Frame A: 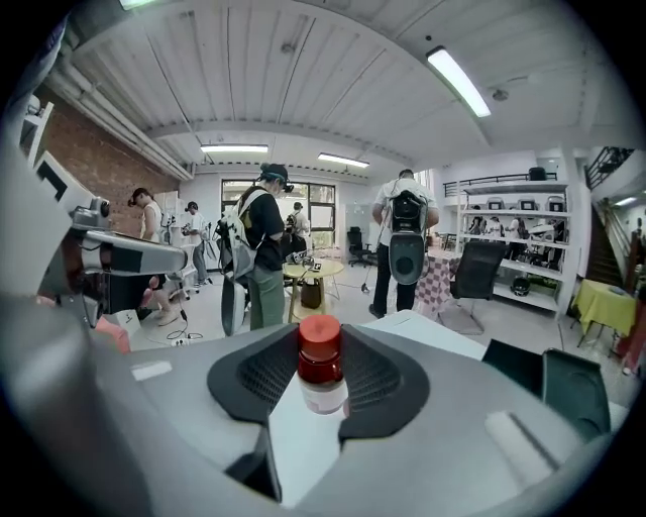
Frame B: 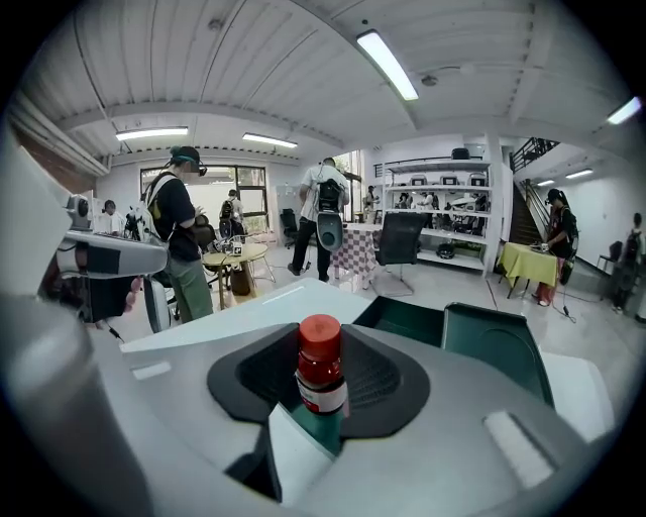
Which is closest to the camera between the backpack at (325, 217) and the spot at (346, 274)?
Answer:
the backpack at (325, 217)
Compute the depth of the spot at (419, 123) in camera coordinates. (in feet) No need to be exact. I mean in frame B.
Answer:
8 ft
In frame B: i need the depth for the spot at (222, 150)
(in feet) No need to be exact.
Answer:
11 ft
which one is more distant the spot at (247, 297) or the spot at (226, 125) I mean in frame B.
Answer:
the spot at (226, 125)
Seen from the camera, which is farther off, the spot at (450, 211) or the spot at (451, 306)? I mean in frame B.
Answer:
the spot at (450, 211)
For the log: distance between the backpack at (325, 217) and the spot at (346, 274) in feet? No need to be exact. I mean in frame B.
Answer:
4 ft
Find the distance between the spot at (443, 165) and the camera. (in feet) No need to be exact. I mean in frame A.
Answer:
9 ft
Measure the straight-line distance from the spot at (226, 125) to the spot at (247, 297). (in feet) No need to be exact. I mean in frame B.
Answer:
11 ft
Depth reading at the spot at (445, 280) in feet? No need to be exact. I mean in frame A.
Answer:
4 ft
